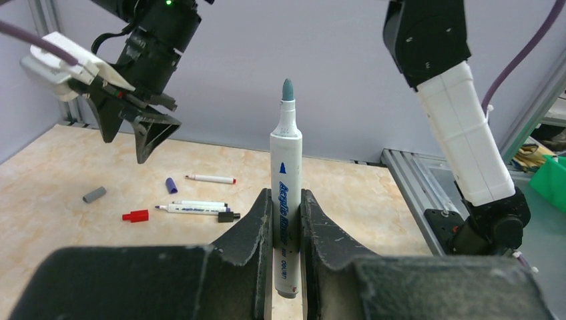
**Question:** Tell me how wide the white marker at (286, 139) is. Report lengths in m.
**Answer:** 0.012 m

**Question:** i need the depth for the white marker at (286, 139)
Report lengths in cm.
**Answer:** Close to 10.9 cm.

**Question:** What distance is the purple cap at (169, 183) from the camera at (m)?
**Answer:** 0.481 m.

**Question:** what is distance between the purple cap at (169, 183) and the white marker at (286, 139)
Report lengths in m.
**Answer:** About 0.423 m.

